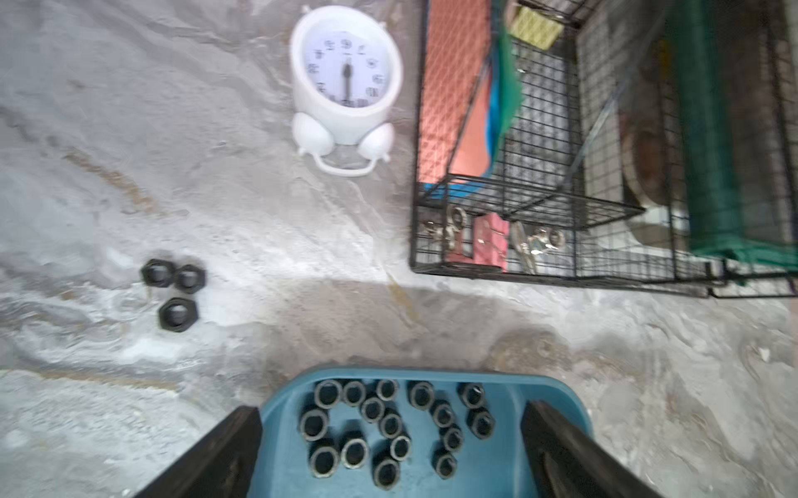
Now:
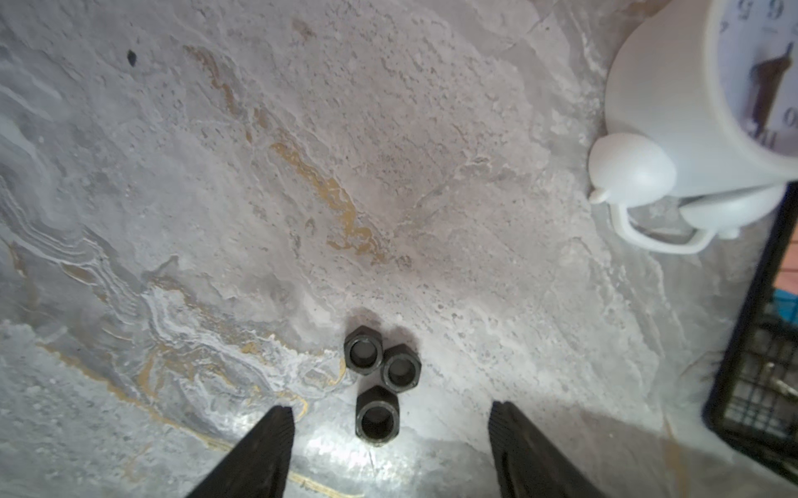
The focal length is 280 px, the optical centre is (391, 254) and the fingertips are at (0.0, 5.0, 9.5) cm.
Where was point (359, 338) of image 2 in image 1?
[152, 267]
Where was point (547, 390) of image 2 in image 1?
[304, 273]
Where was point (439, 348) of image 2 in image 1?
[221, 263]
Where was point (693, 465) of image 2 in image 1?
[414, 297]
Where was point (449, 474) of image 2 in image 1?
[249, 346]
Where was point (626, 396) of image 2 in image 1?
[358, 265]
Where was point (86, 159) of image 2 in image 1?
out of view
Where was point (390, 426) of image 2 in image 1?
[188, 318]
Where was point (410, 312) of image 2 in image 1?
[193, 244]
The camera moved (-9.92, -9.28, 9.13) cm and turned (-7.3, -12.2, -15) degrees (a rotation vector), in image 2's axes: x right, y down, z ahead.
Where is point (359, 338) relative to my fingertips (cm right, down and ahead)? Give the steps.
Same point in image 1: (152, 267)
Lens distortion: small
Without the rotation = (152, 267) rotated by (7.3, 12.2, 15) degrees = (246, 185)
Shift in y = 185 - 338 = -153 px
Pixels from centre = 185 - 254 = -69 px
Depth = (focal length * move down - pixels from centre * move ahead) / shift = (280 * (-9.28) - (-69) * 9.13) / (-153) = (-2598.4 - (-629.97)) / (-153) = -1968.43 / (-153) = 12.9 cm
Right of the camera ~ -1.5 cm
Down from the camera ~ 3.6 cm
From the fingertips = (right, down, depth) - fingertips = (-1.5, 3.6, 12.9) - (0.0, 5.0, 9.5) = (-1.5, -1.4, 3.4) cm
Between the fingers? no
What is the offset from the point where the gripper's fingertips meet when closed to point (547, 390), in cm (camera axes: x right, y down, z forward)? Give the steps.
Same point in image 1: (304, 273)
Lens distortion: small
Without the rotation = (304, 273) rotated by (7.3, 12.2, 15) degrees = (368, 223)
Shift in x = 368 - 547 = -179 px
Pixels from centre = 368 - 391 = -23 px
Depth = (focal length * move right - pixels from centre * move ahead) / shift = (280 * (-9.92) - (-23) * 9.13) / (-179) = (-2777.6 - (-209.99)) / (-179) = -2567.61 / (-179) = 14.3 cm
Right of the camera ~ 7.9 cm
Down from the camera ~ 6.6 cm
From the fingertips = (right, down, depth) - fingertips = (7.9, 6.6, 14.3) - (0.0, 5.0, 9.5) = (7.9, 1.6, 4.8) cm
Between the fingers? no
